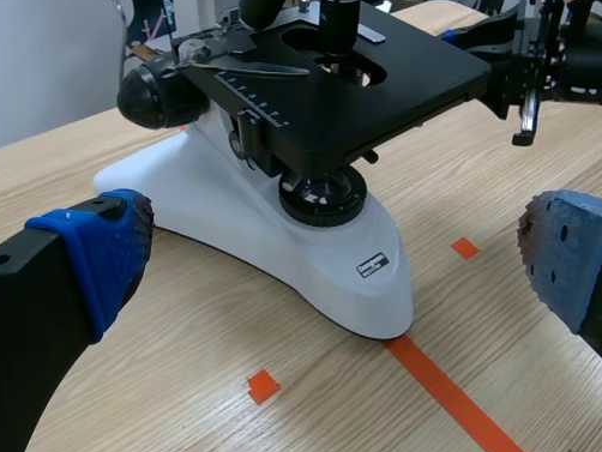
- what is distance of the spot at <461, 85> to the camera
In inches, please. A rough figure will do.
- 10 inches
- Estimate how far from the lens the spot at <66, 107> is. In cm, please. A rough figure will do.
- 136 centimeters
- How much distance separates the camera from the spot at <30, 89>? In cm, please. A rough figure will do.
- 124 centimeters
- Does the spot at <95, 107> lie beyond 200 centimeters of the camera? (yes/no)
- no
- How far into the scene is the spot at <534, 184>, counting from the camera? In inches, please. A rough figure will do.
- 19 inches
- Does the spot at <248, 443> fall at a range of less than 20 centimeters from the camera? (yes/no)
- no
